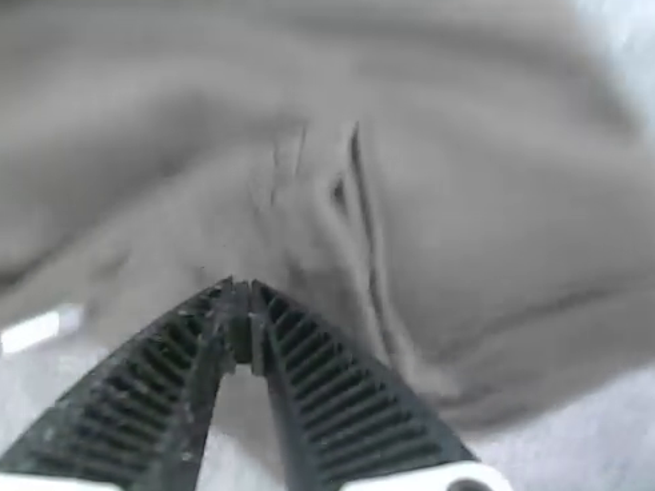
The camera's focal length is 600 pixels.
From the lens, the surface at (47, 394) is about 187 millimeters away.
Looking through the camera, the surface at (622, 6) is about 144 millimeters away.
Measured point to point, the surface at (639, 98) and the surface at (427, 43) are 56 millimeters apart.
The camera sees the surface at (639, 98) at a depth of 154 millimeters.
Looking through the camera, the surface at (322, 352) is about 108 millimeters away.
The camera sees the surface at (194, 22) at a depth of 132 millimeters.
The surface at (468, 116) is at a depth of 146 millimeters.
